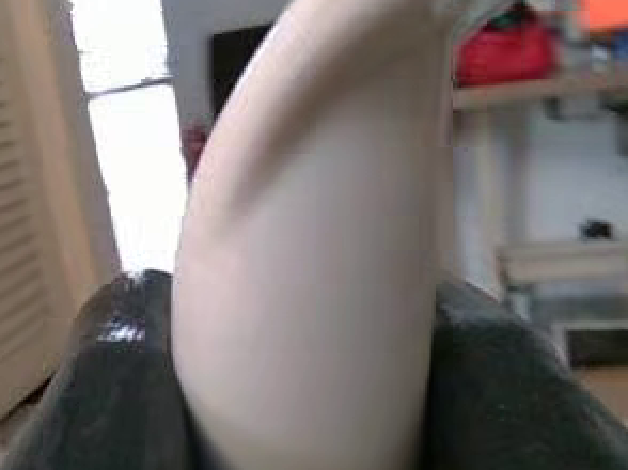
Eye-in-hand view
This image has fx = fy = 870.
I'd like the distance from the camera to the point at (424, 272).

0.065 metres

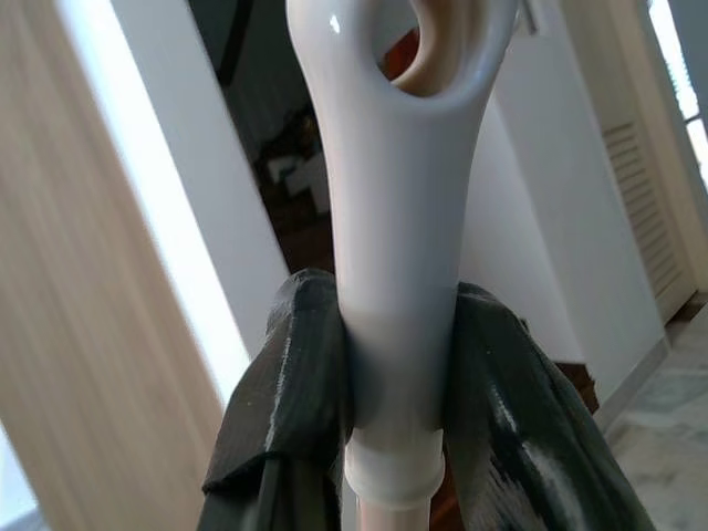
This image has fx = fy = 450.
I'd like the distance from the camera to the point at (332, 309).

0.073 metres

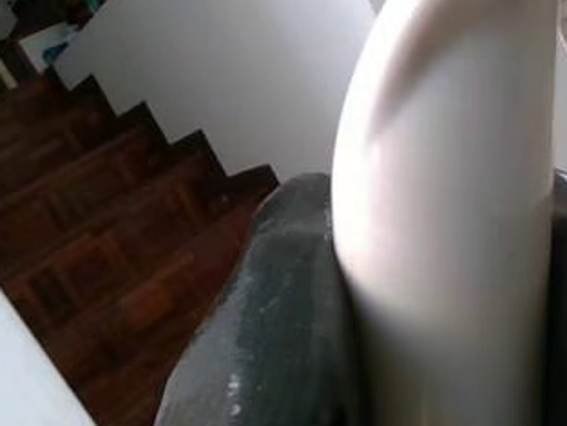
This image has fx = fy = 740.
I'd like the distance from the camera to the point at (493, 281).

0.064 metres

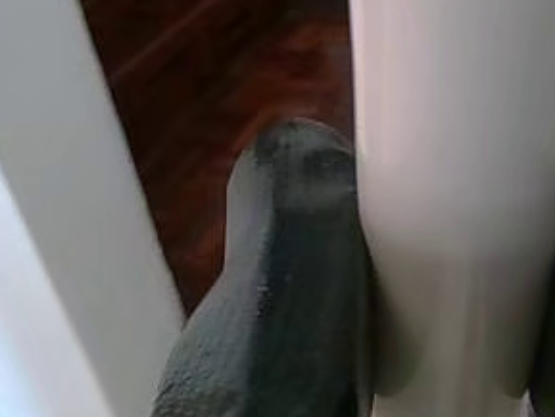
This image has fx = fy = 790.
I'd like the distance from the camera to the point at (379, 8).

0.059 metres

